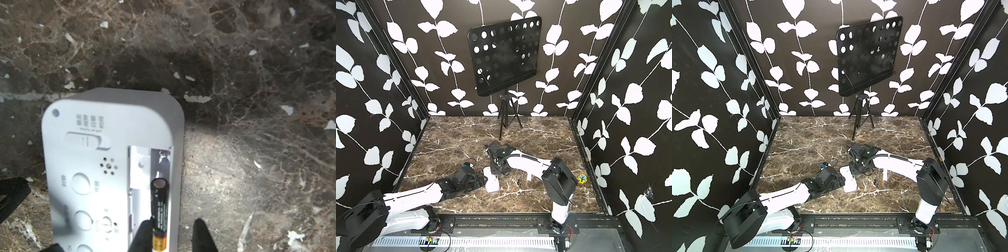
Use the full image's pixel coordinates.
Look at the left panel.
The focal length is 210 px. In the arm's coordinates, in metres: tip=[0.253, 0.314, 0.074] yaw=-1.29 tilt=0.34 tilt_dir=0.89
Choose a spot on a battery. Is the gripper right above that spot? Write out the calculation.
Battery: at (159, 207)
Going straight down, the gripper lands at: (188, 167)
Error right in the picture ≈ -0.009 m
Error up in the picture ≈ 0.000 m
Picture right, in the arm's axes = (cos(yaw), sin(yaw)) = (cos(-1.29), sin(-1.29)) = (0.277, -0.961)
Picture up, in the arm's axes = (-sin(yaw), cos(yaw)) = (0.961, 0.277)
Move = error right * picture right + error up * picture up = -0.009 * (0.277, -0.961) + 0.000 * (0.961, 0.277) = (-0.002, 0.009) m
Target = tip + move = (0.253, 0.314) + (-0.002, 0.009) = (0.251, 0.323) m
Length of the move = sqrt((-0.002)^2 + 0.009^2) = 0.009 m
Lined up (within 0.02 m)? 0.009 < 0.02, so yes
